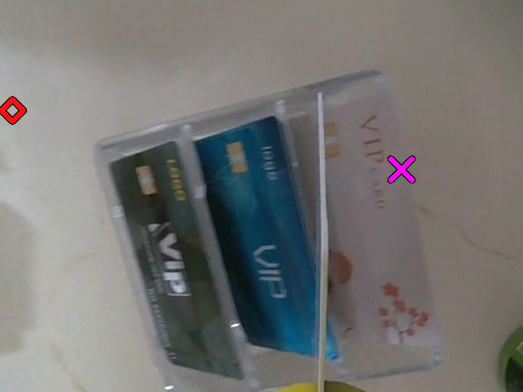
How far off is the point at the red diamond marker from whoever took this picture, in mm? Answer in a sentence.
That's 229mm.
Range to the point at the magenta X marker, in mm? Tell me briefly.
About 156mm.
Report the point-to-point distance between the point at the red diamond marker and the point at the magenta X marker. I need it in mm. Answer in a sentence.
It's about 169mm.
